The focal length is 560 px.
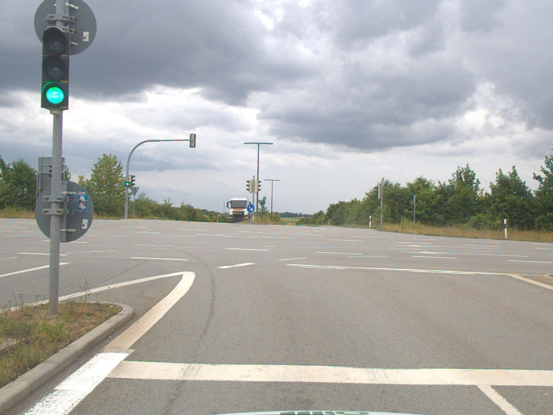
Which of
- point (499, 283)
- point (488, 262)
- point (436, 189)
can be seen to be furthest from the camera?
point (436, 189)

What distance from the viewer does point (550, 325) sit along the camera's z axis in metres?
7.42

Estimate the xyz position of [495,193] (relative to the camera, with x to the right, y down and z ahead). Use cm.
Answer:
(1766, -104, 4436)

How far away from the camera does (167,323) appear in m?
7.18

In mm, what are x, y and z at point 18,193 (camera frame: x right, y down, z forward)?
(-20608, -1033, 45276)

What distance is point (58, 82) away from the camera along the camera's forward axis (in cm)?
673

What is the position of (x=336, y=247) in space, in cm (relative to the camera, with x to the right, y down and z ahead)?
(214, 136, 1988)

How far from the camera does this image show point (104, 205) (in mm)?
47196

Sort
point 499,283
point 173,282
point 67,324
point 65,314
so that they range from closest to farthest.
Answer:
1. point 67,324
2. point 65,314
3. point 173,282
4. point 499,283

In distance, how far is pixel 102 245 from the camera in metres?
17.7

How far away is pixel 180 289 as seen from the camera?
32.0ft

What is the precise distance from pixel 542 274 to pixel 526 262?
315 cm

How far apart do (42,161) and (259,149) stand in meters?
17.8

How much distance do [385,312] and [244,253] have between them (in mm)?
8883

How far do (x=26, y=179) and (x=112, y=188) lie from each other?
23.2ft

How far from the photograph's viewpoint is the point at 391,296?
981cm

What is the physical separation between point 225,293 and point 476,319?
13.5 feet

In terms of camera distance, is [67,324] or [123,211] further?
[123,211]

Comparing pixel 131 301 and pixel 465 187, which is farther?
pixel 465 187

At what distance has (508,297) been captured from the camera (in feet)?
31.9

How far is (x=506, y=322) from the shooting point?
758 centimetres

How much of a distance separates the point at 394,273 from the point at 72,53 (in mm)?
8432

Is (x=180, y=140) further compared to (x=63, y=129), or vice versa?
(x=180, y=140)
